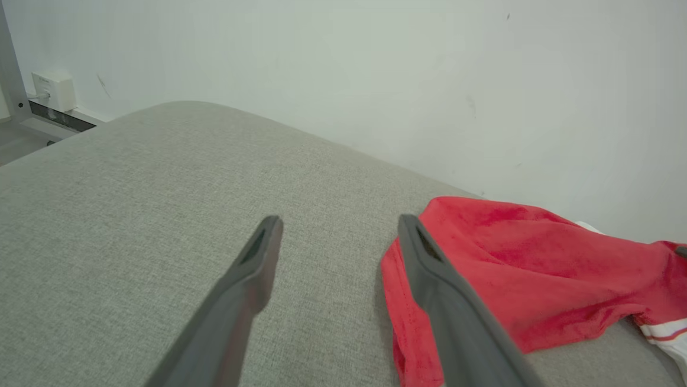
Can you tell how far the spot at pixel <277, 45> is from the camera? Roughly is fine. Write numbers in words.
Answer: sixty-one centimetres
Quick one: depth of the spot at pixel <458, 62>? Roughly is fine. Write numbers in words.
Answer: fifty-eight centimetres
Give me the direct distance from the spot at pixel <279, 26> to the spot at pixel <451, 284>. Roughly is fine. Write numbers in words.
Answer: sixty-six centimetres
